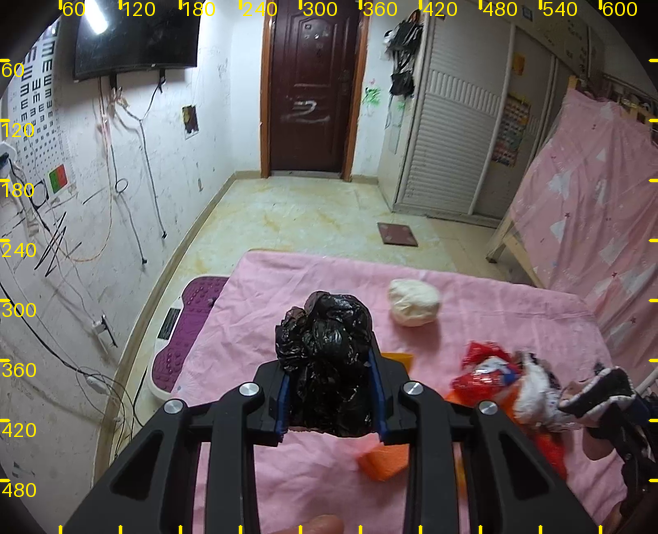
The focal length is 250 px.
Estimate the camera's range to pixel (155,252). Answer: Approximately 3.6 feet.
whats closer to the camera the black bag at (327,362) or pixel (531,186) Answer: The black bag at (327,362).
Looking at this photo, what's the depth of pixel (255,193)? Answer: Approximately 6.9 feet.
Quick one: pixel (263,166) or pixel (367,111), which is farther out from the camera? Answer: Pixel (263,166).
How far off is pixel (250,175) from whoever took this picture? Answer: Approximately 7.6 feet.
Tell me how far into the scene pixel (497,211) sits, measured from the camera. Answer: Approximately 6.7 feet.
